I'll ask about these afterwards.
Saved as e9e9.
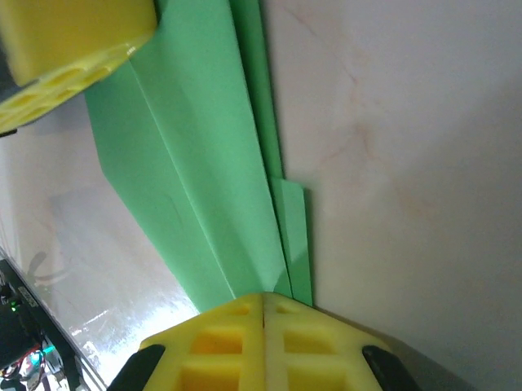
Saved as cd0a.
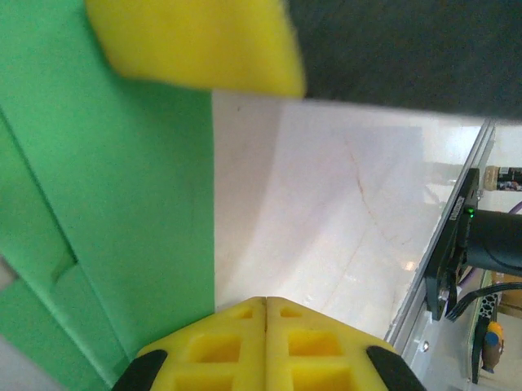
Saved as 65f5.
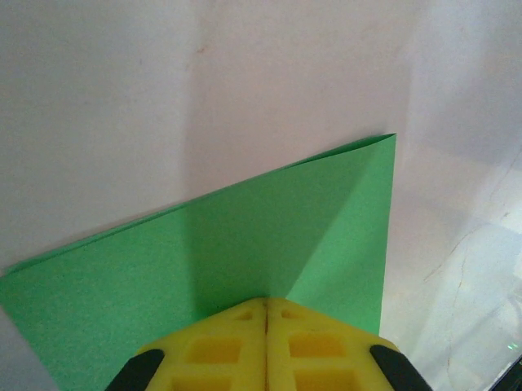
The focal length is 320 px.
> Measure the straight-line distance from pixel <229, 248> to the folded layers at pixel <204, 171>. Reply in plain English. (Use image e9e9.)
From pixel <229, 248> to the folded layers at pixel <204, 171> it is 1 in.
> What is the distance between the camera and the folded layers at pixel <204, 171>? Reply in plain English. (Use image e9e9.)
The depth of the folded layers at pixel <204, 171> is 4 in.
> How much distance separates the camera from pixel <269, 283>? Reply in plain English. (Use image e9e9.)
The z-distance from the camera to pixel <269, 283> is 4 in.
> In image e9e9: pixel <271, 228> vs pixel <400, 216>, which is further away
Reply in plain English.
Between pixel <271, 228> and pixel <400, 216>, the greater distance from the camera belongs to pixel <271, 228>.
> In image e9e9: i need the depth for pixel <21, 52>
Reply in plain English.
Relative to the camera, pixel <21, 52> sits at a depth of 3 in.
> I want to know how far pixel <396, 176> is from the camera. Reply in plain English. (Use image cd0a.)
Pixel <396, 176> has a depth from the camera of 8 in.
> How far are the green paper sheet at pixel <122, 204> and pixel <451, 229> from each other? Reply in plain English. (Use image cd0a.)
The green paper sheet at pixel <122, 204> and pixel <451, 229> are 13 in apart.
